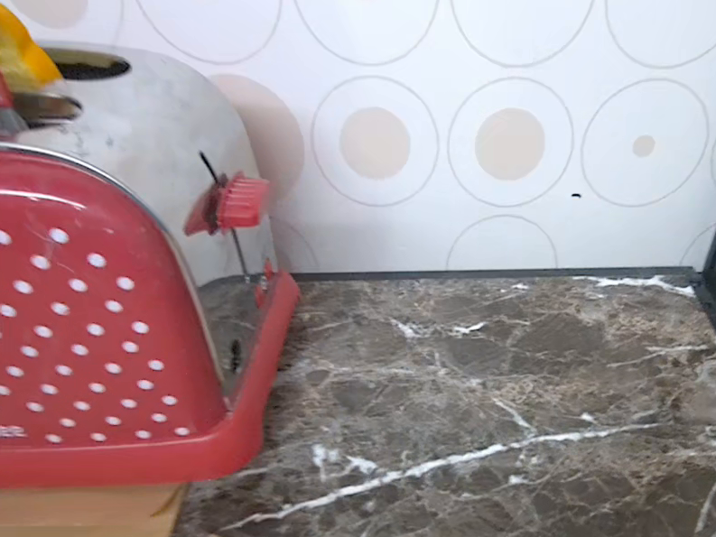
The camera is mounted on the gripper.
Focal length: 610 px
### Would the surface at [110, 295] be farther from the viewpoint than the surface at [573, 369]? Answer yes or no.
No

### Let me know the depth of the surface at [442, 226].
Around 54.5 cm.

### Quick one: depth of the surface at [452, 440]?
Its depth is about 38.3 cm.

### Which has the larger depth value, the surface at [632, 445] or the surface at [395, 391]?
The more distant is the surface at [395, 391].

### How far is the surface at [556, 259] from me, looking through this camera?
Looks like 54.8 cm.

